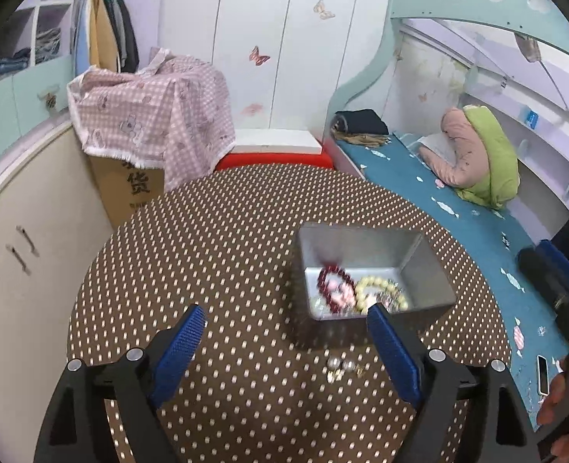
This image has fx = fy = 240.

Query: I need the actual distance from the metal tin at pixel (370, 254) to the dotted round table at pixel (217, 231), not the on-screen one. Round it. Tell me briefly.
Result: roughly 19 cm
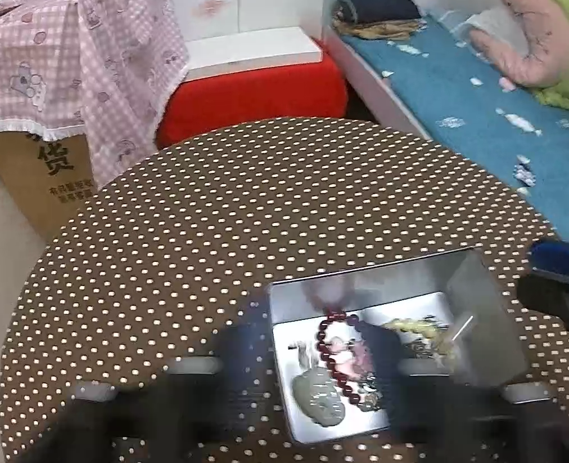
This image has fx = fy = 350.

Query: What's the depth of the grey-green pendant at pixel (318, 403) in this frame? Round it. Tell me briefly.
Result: The depth is 21 cm.
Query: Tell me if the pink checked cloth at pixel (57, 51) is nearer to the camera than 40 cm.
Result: No
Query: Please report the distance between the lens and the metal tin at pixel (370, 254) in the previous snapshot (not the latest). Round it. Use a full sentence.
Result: The camera is 25 cm from the metal tin at pixel (370, 254) in the previous snapshot (not the latest).
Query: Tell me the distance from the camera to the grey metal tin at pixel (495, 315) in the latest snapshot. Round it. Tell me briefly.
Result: The depth is 19 cm.
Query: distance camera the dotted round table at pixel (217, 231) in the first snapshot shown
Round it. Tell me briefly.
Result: Its depth is about 30 cm.
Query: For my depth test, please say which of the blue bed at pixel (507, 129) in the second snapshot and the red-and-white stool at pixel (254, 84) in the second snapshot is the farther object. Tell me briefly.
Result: That's the red-and-white stool.
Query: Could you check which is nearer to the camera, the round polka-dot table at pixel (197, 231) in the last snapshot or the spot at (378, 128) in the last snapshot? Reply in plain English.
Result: The round polka-dot table at pixel (197, 231) in the last snapshot, it seems.
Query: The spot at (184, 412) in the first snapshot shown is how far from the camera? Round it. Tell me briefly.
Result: Somewhere near 14 cm.
